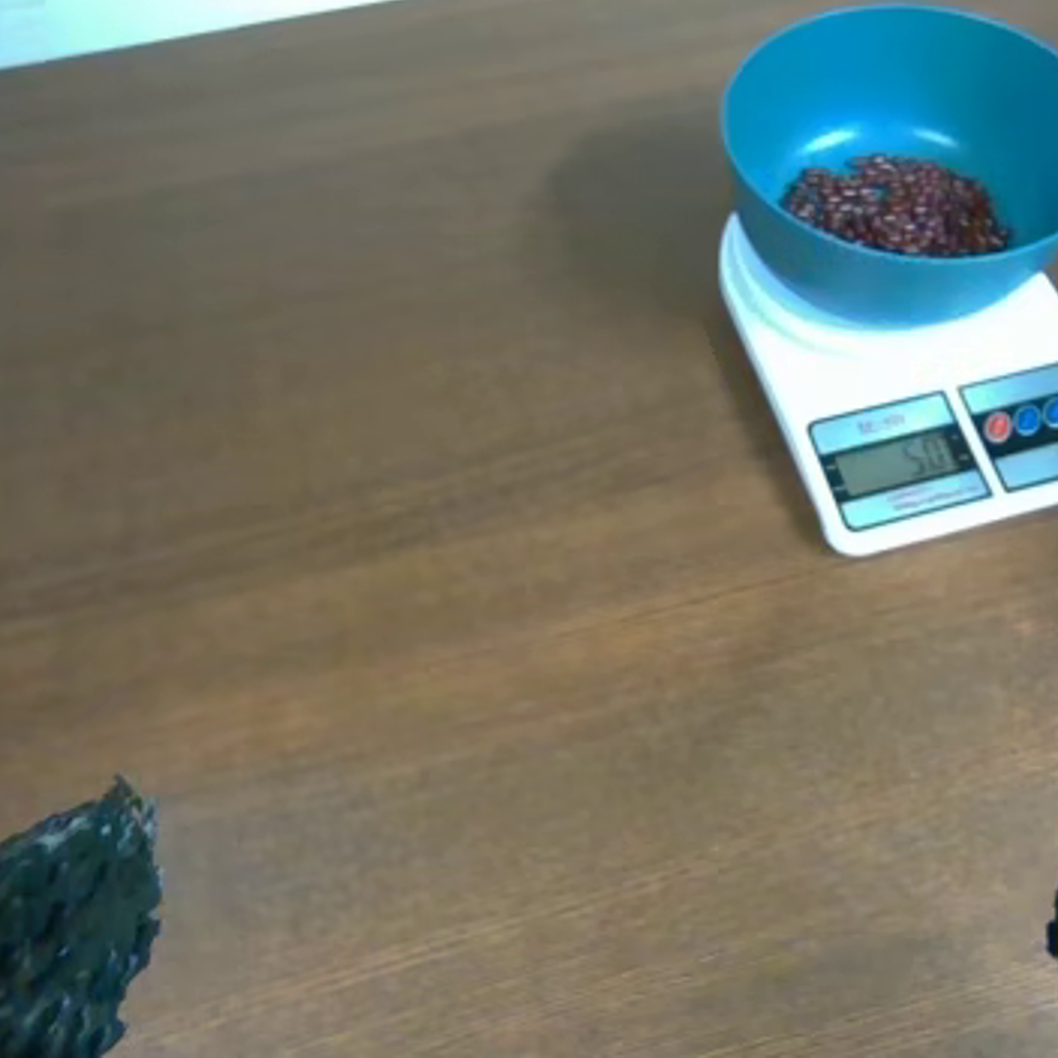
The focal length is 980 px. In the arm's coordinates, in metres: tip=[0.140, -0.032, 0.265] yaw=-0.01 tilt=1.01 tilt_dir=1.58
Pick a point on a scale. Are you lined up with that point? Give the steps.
Scale: at (960, 425)
Spot straight below the gripper: (640, 1042)
Error right in the picture ≈ 0.144 m
Error up in the picture ≈ 0.246 m
Picture right, in the arm's axes = (cos(yaw), sin(yaw)) = (cos(-0.01), sin(-0.01)) = (1.000, -0.010)
Picture up, in the arm's axes = (-sin(yaw), cos(yaw)) = (0.010, 1.000)
Move = error right * picture right + error up * picture up = 0.144 * (1.000, -0.010) + 0.246 * (0.010, 1.000) = (0.146, 0.245) m
Goal = tip + move = (0.140, -0.032) + (0.146, 0.245) = (0.286, 0.213) m
Length of the move = sqrt(0.146^2 + 0.245^2) = 0.285 m
Lined up (within 0.02 m)? 0.285 >= 0.02, so no
